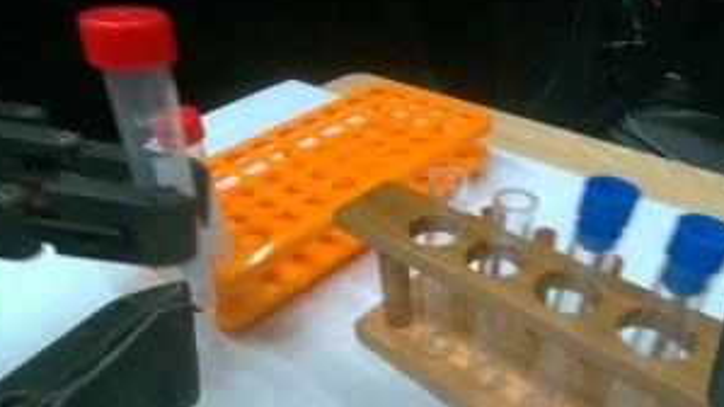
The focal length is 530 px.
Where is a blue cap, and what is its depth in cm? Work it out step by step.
Pixel: (611, 195)
Opposite edges: (583, 247), (618, 178)
Span in pixels = √((618 - 583)² + (247 - 178)²) = 77 px
True span ≈ 2.3 cm
Depth = focal length × true span / span in pixels = 530 × 2.3 / 77 = 15.8 cm
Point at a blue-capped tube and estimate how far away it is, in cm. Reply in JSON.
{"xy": [703, 241], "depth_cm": 13.7}
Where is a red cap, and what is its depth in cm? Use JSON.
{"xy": [127, 32], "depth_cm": 12.7}
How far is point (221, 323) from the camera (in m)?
0.282
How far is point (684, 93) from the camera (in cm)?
192.6
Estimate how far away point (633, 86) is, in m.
1.764
